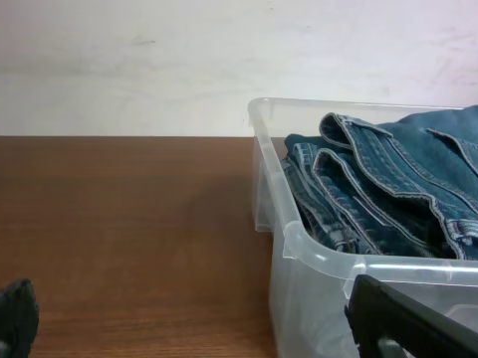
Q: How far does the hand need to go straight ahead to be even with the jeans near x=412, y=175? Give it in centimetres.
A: 17.9
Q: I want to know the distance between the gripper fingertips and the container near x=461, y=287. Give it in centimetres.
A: 15.9
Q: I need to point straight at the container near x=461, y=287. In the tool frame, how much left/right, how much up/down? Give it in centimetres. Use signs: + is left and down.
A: (-13.9, 5.2)
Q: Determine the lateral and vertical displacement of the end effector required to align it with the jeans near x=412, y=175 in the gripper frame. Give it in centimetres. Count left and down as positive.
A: (-18.7, 4.6)
